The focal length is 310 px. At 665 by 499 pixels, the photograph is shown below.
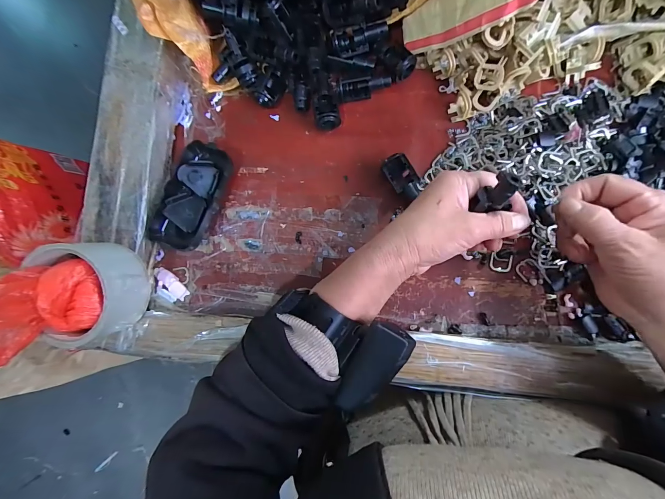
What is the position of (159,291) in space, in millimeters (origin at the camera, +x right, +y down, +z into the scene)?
(-178, 43, 319)

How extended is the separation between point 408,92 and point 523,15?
11.2 cm

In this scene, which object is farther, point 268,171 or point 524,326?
point 268,171

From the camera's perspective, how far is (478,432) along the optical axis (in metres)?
0.236

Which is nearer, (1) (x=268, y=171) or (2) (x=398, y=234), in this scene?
(2) (x=398, y=234)

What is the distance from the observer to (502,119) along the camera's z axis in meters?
0.297

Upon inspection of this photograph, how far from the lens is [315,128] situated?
32.4 cm

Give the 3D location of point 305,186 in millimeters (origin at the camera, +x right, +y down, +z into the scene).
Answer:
(-28, -66, 321)

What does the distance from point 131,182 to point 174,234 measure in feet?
0.213

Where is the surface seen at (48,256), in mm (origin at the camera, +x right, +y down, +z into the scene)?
(-253, 6, 277)

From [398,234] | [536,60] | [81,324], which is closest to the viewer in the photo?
[398,234]

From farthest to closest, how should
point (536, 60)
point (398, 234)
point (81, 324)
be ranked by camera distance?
point (536, 60) → point (81, 324) → point (398, 234)

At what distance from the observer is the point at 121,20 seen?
33.1 cm

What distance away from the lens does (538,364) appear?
260 mm

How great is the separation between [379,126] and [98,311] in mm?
306

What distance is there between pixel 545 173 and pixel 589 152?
0.047 meters

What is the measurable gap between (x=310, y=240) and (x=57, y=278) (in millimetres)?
210

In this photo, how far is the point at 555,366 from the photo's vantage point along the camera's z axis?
258 mm

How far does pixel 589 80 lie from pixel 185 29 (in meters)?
0.388

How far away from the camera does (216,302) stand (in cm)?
31.5

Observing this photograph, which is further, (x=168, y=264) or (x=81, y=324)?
(x=168, y=264)

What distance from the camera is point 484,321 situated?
28.1 cm

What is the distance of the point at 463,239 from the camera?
0.694 ft
